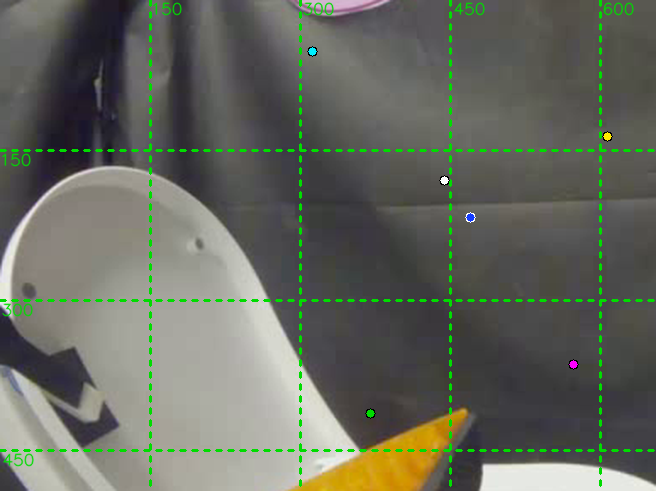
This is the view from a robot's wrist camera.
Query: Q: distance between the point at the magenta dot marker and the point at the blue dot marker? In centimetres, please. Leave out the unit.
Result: 27.4
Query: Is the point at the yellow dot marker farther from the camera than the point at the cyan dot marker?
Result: No
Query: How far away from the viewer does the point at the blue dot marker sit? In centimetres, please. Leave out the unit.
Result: 72.4
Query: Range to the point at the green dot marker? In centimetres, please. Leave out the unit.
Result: 89.4
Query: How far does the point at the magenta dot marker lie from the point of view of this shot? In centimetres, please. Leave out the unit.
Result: 69.6
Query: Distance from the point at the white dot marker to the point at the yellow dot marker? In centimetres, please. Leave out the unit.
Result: 22.7
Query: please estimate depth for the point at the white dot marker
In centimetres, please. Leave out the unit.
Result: 73.1
